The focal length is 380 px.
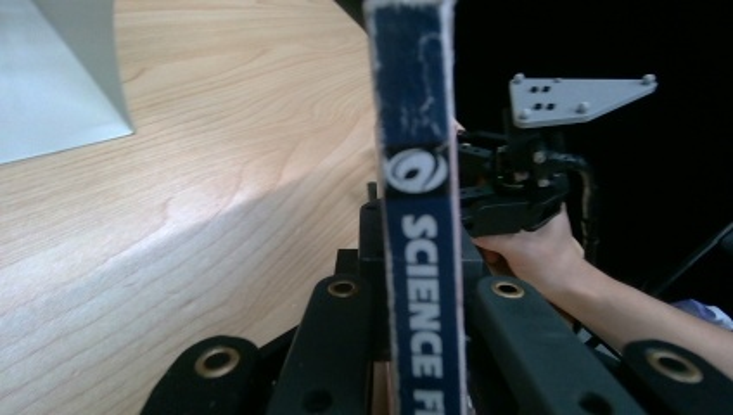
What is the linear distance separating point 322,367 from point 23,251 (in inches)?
7.03

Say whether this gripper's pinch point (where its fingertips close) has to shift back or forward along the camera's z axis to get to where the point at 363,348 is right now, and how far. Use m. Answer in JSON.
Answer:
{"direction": "back", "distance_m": 0.055}

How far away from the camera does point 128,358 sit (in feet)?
0.52

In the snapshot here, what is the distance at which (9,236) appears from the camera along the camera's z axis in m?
0.16

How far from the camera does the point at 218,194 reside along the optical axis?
22.7 cm

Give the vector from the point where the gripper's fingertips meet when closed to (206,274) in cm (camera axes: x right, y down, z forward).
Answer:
(-9.4, 2.7, 8.3)

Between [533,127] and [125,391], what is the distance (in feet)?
0.78

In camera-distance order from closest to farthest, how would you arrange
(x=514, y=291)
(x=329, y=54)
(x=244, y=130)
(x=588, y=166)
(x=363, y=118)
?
(x=514, y=291) < (x=588, y=166) < (x=244, y=130) < (x=363, y=118) < (x=329, y=54)

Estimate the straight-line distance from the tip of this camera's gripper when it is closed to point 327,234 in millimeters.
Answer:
144

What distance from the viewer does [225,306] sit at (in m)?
0.19

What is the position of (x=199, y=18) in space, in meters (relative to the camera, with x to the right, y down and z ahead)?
(-0.140, -0.159, 0.311)

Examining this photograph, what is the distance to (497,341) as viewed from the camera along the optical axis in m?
0.06

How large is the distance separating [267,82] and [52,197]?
0.18 meters

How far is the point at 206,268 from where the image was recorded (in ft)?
0.65

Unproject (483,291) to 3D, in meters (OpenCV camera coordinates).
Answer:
(0.022, 0.016, 0.072)

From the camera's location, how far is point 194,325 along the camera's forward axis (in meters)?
0.18

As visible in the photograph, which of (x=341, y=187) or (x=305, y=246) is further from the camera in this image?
(x=341, y=187)

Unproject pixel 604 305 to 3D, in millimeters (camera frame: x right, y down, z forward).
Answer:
(175, 71, 275)

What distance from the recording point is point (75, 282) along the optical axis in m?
0.17

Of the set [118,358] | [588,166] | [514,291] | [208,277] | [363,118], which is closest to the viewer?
[514,291]

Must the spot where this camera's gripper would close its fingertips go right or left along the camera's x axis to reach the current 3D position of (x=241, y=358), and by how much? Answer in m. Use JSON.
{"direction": "left", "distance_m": 0.030}

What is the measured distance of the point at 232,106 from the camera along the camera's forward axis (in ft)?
0.90

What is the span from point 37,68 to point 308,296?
0.20m

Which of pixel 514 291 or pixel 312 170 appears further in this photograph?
pixel 312 170

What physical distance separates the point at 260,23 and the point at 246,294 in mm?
271

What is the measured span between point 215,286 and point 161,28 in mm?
211

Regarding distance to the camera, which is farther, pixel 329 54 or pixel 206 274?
pixel 329 54
